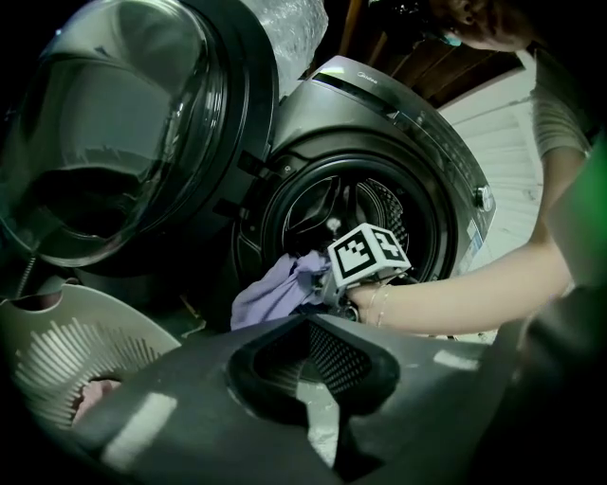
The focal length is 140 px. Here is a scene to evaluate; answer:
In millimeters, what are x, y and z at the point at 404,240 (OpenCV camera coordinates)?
(268, -11, 340)

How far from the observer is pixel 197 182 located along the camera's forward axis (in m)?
0.152

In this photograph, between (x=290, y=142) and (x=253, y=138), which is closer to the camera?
(x=253, y=138)

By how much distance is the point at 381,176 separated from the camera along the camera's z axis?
239mm

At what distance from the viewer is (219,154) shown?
0.151m

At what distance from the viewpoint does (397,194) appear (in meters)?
0.277

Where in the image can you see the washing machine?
(408, 118)

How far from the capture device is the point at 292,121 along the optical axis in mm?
218

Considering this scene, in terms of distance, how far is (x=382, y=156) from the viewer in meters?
0.220

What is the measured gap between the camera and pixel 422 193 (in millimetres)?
229

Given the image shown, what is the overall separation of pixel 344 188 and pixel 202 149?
63.0cm

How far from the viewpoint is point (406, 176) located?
0.737 ft

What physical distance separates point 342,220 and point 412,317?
617 mm

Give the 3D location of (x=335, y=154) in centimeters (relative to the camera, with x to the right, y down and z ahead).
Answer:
(5.5, -16.1, 23.1)

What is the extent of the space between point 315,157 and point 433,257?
326 millimetres

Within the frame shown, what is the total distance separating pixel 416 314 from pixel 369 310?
0.189ft

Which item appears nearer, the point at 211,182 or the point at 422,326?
the point at 422,326

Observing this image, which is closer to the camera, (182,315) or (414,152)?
(414,152)
